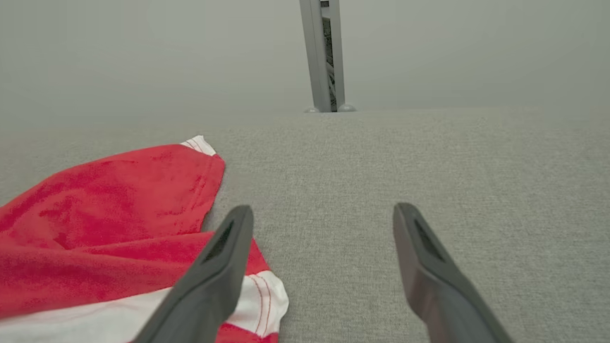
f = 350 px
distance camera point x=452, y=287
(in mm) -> About 75 millimeters
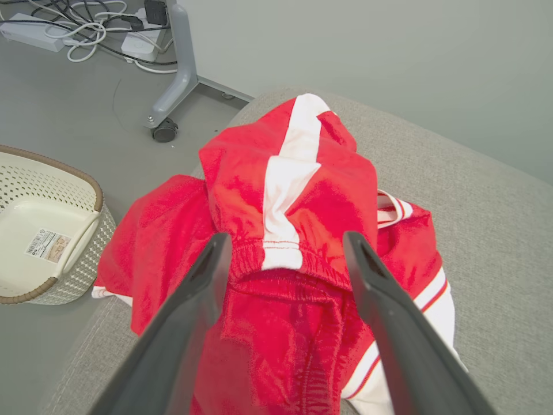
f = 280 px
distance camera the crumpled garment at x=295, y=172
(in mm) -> About 171 millimeters
